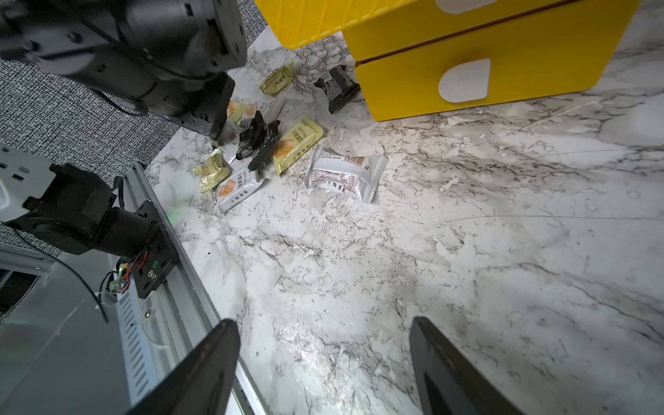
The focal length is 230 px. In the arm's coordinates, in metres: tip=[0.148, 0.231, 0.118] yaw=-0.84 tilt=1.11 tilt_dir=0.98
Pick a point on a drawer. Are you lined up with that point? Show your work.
Drawer: at (538, 54)
Where the gripper would land if lowered vertically: (387, 350)
Offset right in the image ≈ 0.155 m
Offset up in the image ≈ 0.176 m
Image right, in the arm's axes = (cos(yaw), sin(yaw)) = (cos(-0.84), sin(-0.84)) = (0.667, -0.745)
Image up, in the arm's axes = (-sin(yaw), cos(yaw)) = (0.745, 0.667)
Move = offset right × image right + offset up × image up = 0.155 × (0.667, -0.745) + 0.176 × (0.745, 0.667) = (0.235, 0.002) m
New position = tip + move = (0.148, 0.231) + (0.235, 0.002) = (0.383, 0.233) m
Length of the move = √(0.235² + 0.002²) = 0.235 m
Lined up (within 0.02 m)? 0.235 ≥ 0.02, so no
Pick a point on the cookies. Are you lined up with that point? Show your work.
Cookies: at (298, 144)
Where the gripper would land if lowered vertically: (387, 350)
Offset right in the image ≈ -0.084 m
Offset up in the image ≈ 0.230 m
Image right, in the arm's axes = (cos(yaw), sin(yaw)) = (cos(-0.84), sin(-0.84)) = (0.667, -0.745)
Image up, in the arm's axes = (-sin(yaw), cos(yaw)) = (0.745, 0.667)
Move = offset right × image right + offset up × image up = -0.084 × (0.667, -0.745) + 0.230 × (0.745, 0.667) = (0.115, 0.216) m
New position = tip + move = (0.148, 0.231) + (0.115, 0.216) = (0.263, 0.447) m
Length of the move = √(0.115² + 0.216²) = 0.245 m
Lined up (within 0.02 m)? 0.245 ≥ 0.02, so no
